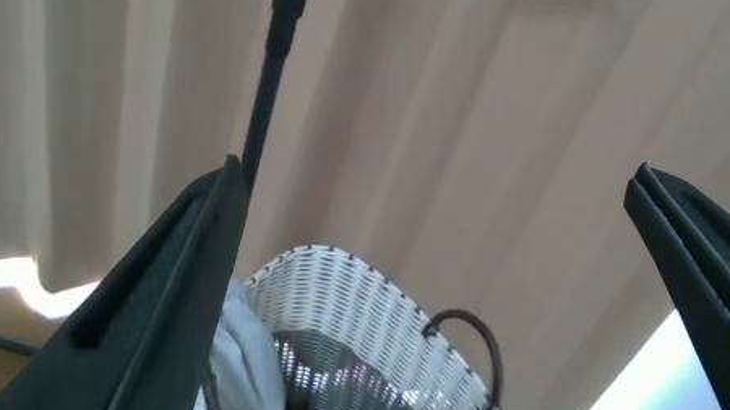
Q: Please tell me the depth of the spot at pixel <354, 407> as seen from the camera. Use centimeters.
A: That's 77.5 cm.
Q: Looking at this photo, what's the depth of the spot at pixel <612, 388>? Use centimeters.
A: 104.3 cm or so.
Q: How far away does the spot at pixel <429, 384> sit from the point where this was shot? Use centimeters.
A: About 67.6 cm from the camera.
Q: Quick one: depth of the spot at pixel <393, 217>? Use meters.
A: Its depth is about 0.959 m.
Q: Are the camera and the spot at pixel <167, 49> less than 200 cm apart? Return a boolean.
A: True
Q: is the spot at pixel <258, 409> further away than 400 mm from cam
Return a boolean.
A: True
